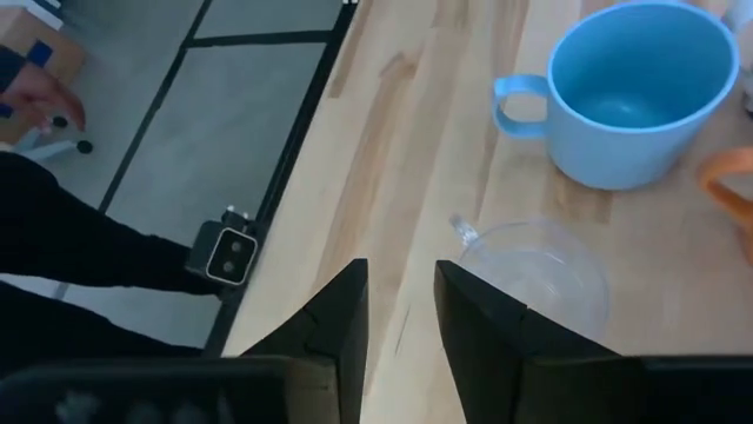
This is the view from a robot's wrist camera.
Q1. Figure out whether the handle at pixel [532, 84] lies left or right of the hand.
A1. Right.

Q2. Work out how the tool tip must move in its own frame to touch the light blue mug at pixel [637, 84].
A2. Right by 164 millimeters; up by 46 millimeters; forward by 172 millimeters.

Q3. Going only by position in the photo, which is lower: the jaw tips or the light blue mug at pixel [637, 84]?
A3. The jaw tips.

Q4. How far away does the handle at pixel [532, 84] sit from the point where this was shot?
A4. 234 millimeters.

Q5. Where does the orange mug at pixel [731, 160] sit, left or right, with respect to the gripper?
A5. Right.

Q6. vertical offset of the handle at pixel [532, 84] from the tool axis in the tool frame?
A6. Up by 47 millimeters.

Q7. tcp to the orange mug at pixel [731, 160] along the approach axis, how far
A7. 83 millimeters.

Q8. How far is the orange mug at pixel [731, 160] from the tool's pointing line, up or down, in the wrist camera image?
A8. Up by 15 millimeters.

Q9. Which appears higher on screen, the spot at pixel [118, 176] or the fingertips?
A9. The spot at pixel [118, 176].

